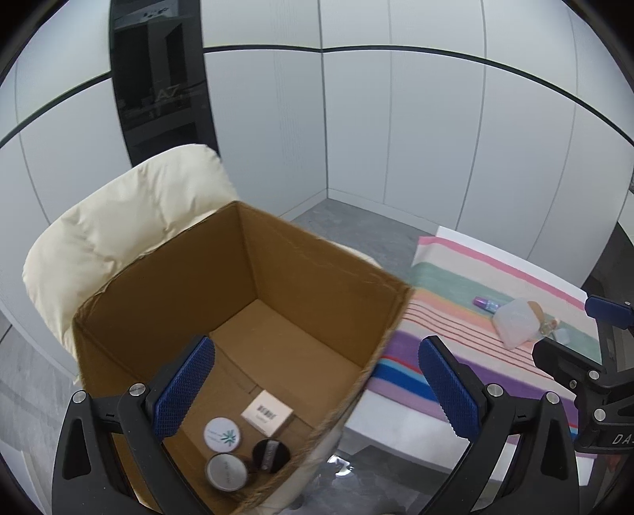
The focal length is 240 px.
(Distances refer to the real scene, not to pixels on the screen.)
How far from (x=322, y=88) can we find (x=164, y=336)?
1461 millimetres

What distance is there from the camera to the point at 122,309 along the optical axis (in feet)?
0.78

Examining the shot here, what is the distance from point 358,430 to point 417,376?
116 millimetres

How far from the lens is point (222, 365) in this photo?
0.37 metres

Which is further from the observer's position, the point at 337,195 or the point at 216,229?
the point at 337,195

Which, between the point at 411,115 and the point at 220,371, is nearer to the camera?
the point at 220,371

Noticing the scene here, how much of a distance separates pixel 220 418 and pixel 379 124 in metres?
1.39

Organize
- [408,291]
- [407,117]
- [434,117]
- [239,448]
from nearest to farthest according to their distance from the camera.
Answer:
1. [408,291]
2. [239,448]
3. [434,117]
4. [407,117]

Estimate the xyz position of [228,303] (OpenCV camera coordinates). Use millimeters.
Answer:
(-156, 64, 412)

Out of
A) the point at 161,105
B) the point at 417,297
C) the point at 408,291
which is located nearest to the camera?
the point at 408,291

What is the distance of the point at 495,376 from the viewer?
283mm

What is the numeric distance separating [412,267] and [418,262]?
19mm

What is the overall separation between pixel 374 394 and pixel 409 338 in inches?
4.30

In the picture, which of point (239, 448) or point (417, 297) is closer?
point (239, 448)

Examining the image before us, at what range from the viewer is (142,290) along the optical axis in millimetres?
259

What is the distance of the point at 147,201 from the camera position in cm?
39.6

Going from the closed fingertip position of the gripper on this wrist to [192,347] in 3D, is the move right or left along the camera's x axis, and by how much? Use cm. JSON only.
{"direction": "left", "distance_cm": 5.1}

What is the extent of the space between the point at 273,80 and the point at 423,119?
0.75 metres

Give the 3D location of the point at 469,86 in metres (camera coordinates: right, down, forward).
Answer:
(0.693, -0.814, 0.694)

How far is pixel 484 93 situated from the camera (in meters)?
0.67

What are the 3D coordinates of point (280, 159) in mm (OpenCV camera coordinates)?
(-183, -568, 1188)

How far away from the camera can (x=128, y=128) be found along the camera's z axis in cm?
53.9

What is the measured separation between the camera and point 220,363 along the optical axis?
36.8 centimetres

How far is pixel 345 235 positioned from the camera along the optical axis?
1336 millimetres

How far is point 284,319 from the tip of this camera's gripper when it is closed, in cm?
32.4

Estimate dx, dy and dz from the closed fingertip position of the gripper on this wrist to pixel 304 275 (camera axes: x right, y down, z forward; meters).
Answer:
(-0.015, -0.024, 0.199)

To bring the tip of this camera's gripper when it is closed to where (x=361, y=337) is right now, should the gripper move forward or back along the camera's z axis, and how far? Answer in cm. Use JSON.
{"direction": "forward", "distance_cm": 19.2}
